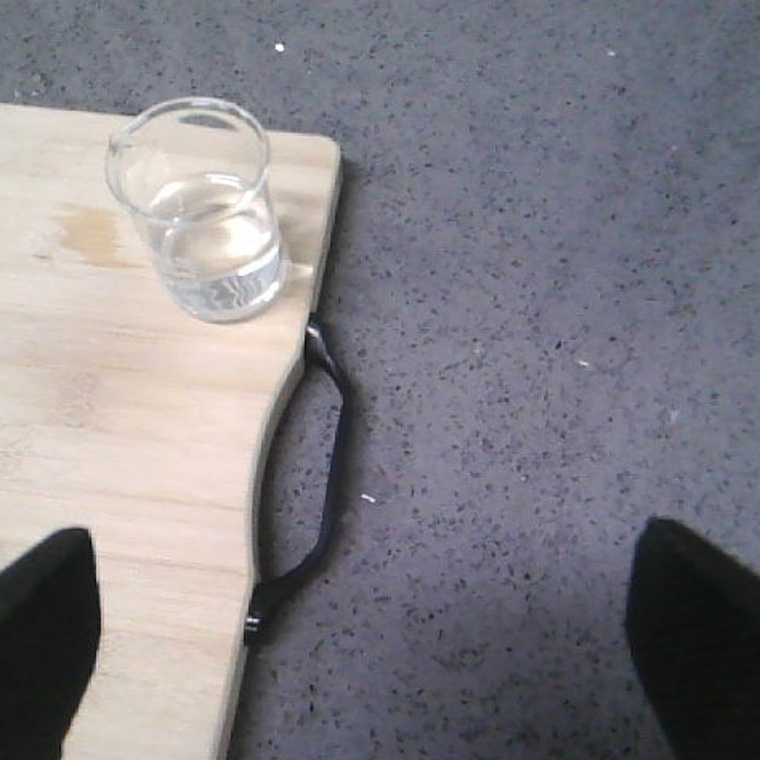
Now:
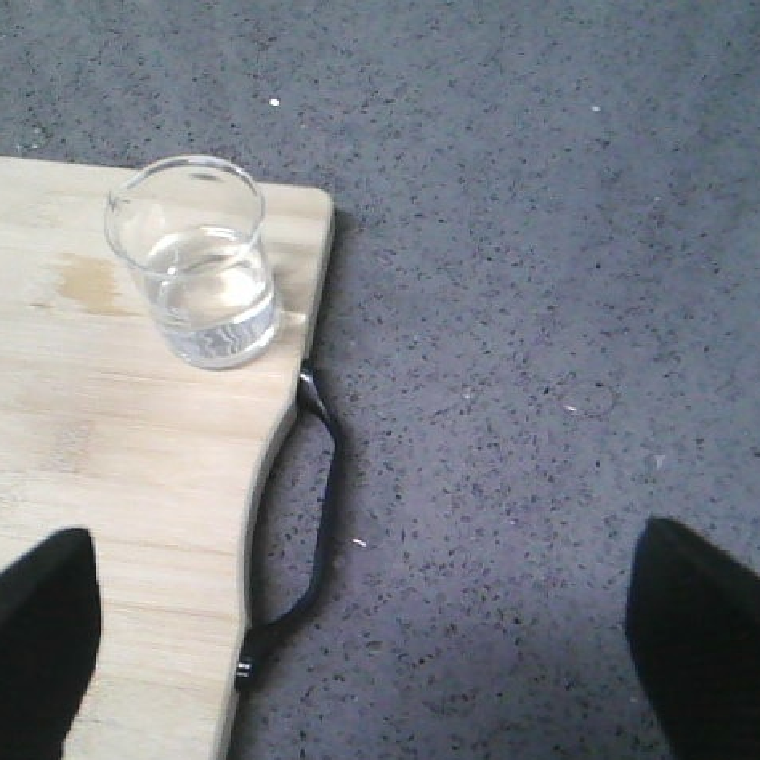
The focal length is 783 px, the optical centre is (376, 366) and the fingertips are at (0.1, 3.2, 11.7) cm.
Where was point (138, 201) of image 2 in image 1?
[140, 147]
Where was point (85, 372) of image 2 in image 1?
[89, 325]
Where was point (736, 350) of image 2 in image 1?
[754, 303]
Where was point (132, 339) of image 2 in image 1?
[136, 291]
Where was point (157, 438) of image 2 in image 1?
[164, 392]
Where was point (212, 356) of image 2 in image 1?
[218, 309]
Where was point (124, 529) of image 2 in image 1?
[131, 484]
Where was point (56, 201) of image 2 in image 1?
[57, 149]
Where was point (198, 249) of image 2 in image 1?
[203, 198]
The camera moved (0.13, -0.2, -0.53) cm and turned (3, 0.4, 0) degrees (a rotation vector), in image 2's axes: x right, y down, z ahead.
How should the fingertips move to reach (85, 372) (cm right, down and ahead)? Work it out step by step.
In image 1: (89, 325)
Lens distortion: small
With the camera's turn undone = (89, 325) rotated by (-3, -0.4, 0) degrees = (83, 366)
Parallax in y = 366 - 372 = -6 px, too small to triangulate
Depth ~ 28.2 cm
Right of the camera = (x - centre x) * depth / focal length = (85 - 376) * 28.2 / 783 = -10.5 cm
Down from the camera = (y - centre y) * depth / focal length = (372 - 366) * 28.2 / 783 = 0.2 cm
Offset = (right, down, depth) - fingertips = (-10.5, 0.2, 28.2) - (0.1, 3.2, 11.7) = (-10.6, -3.0, 16.5) cm
Between the fingers? no
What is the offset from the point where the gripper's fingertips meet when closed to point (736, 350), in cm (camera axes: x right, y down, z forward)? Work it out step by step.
In image 1: (754, 303)
Lens distortion: small
With the camera's turn undone = (754, 303) rotated by (-3, -0.4, 0) degrees = (746, 344)
Parallax in x = 746 - 736 = 10 px
Pixels from centre = 746 - 376 = 370 px
Depth = (focal length * move right - pixels from centre * move ahead) / parallax = (783 * 0.13 - 370 * (-0.53)) / 10 = (101.79 - (-196.1)) / 10 = 297.89 / 10 = 29.8 cm
Right of the camera = (x - centre x) * depth / focal length = (736 - 376) * 29.8 / 783 = 13.7 cm
Down from the camera = (y - centre y) * depth / focal length = (350 - 366) * 29.8 / 783 = -0.6 cm
Offset = (right, down, depth) - fingertips = (13.7, -0.6, 29.8) - (0.1, 3.2, 11.7) = (13.6, -3.8, 18.1) cm
Between the fingers? no
